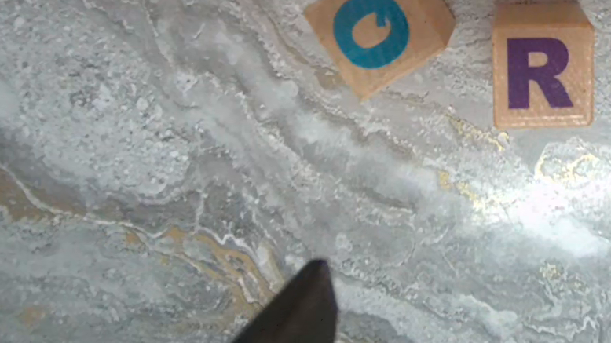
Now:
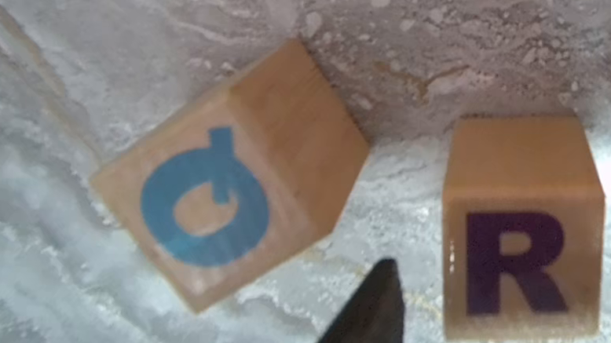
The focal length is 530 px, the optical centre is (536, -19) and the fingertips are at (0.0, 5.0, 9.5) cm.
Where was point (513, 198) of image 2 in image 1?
[536, 30]
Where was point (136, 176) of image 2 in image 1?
[331, 8]
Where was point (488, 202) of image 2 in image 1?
[520, 32]
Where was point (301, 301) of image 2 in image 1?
[405, 135]
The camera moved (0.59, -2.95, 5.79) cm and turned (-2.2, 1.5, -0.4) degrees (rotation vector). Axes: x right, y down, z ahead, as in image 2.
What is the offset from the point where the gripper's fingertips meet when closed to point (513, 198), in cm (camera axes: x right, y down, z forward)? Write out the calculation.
In image 1: (536, 30)
Lens distortion: small
Without the rotation = (536, 30) rotated by (2.2, -1.5, 0.4) degrees = (522, 10)
Shift in y = 10 − 198 = -188 px
Pixels from centre = 10 − (-19) = 29 px
Depth = (focal length × move down − pixels from centre × move ahead) / shift = (530 × (-2.95) − 29 × 5.79) / (-188) = (-1563.5 − 167.91) / (-188) = -1731.41 / (-188) = 9.2 cm
Right of the camera ≈ -0.4 cm
Down from the camera ≈ 3.5 cm
From the fingertips = (right, down, depth) − fingertips = (-0.4, 3.5, 9.2) − (0.0, 5.0, 9.5) = (-0.4, -1.5, -0.3) cm
Would the fingertips close on that exact spot? maybe
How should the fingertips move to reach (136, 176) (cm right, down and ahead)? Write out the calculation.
In image 1: (331, 8)
Lens distortion: small
Without the rotation = (331, 8) rotated by (2.2, -1.5, 0.4) degrees = (315, -14)
Shift in y = -14 − 176 = -190 px
Pixels from centre = -14 − (-19) = 5 px
Depth = (focal length × move down − pixels from centre × move ahead) / shift = (530 × (-2.95) − 5 × 5.79) / (-190) = (-1563.5 − 28.95) / (-190) = -1592.45 / (-190) = 8.4 cm
Right of the camera ≈ -6.3 cm
Down from the camera ≈ 2.9 cm
From the fingertips = (right, down, depth) − fingertips = (-6.3, 2.9, 8.4) − (0.0, 5.0, 9.5) = (-6.3, -2.1, -1.1) cm
Would the fingertips close on that exact spot? no
